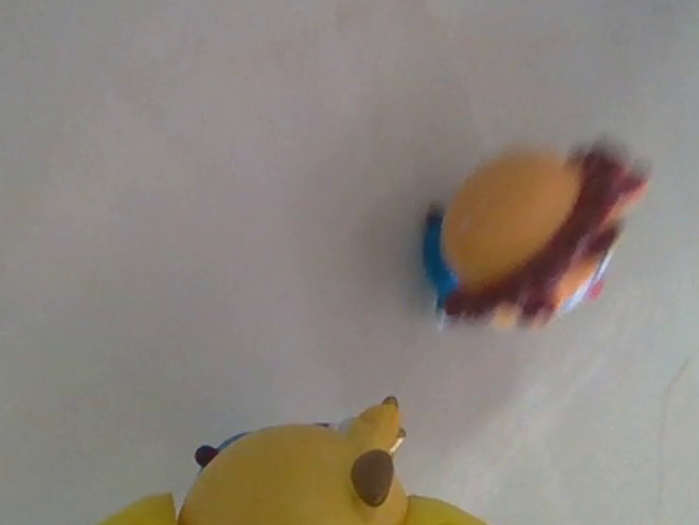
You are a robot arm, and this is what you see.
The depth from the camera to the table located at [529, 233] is 11.3 centimetres.
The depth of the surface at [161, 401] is 13.5 centimetres.
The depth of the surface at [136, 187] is 13.5 centimetres.
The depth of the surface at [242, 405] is 13.9 centimetres.
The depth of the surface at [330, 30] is 14.7 centimetres.
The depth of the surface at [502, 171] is 12.0 centimetres.
